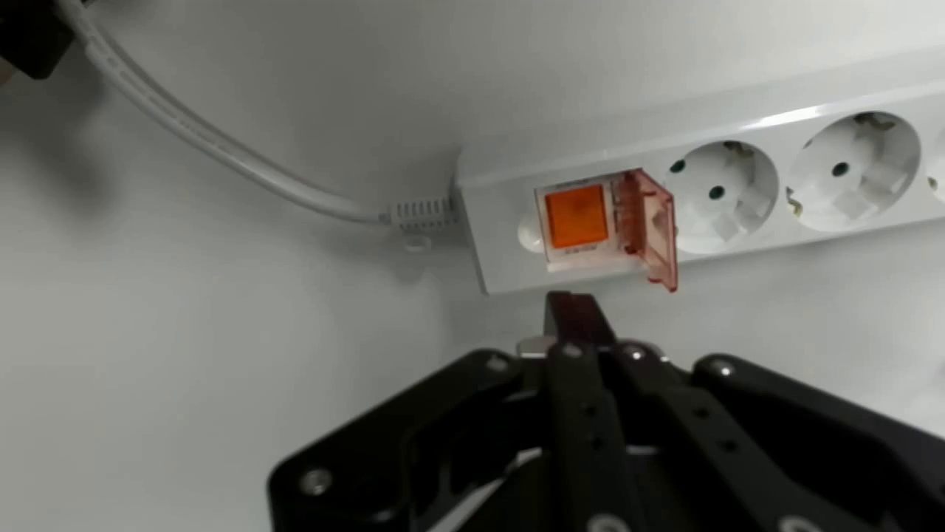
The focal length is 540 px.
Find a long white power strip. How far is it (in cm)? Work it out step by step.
Location: (795, 161)
Edges: (696, 99), (726, 255)
Size in pixels = √((726 - 696)² + (255 - 99)²) = 159 px
Real size ≈ 6.1 cm
Distance from the camera = focal length · real size / size in pixels = 540 · 6.1 / 159 = 20.7 cm
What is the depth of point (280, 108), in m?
0.218
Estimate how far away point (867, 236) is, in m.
0.238
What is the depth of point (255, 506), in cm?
7.8
